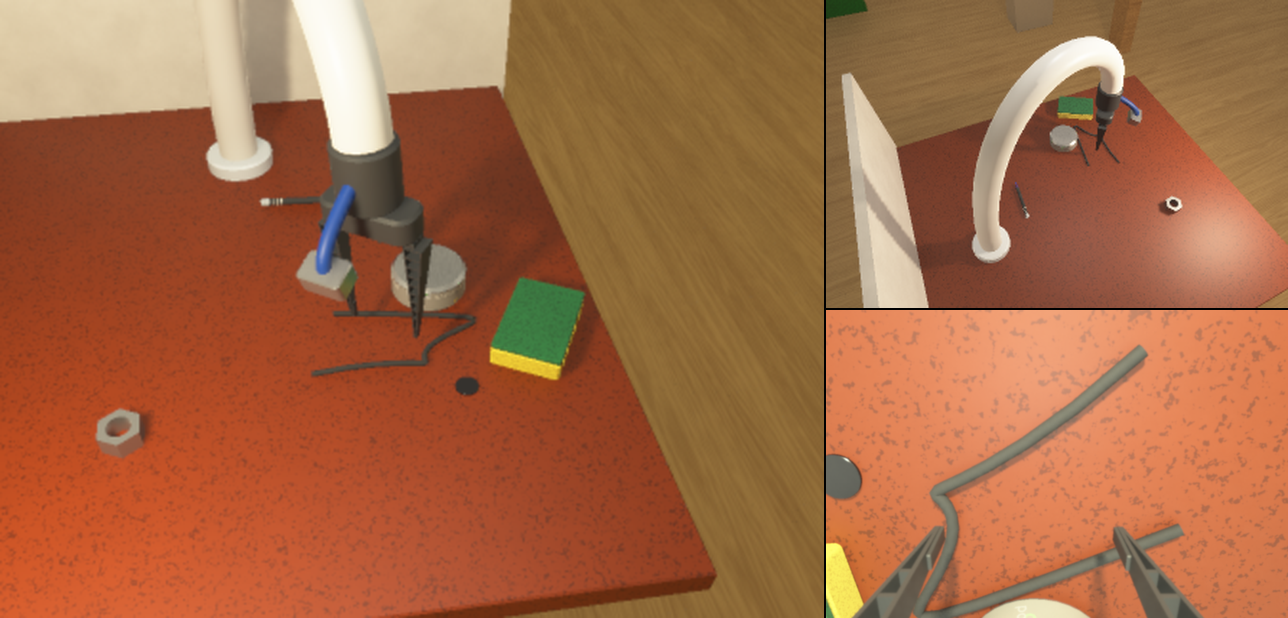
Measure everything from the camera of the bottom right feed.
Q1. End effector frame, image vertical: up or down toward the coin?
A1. Needs to go up.

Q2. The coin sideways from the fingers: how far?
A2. About 0.098 m to the left, I think.

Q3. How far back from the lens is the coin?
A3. 0.163 m or so.

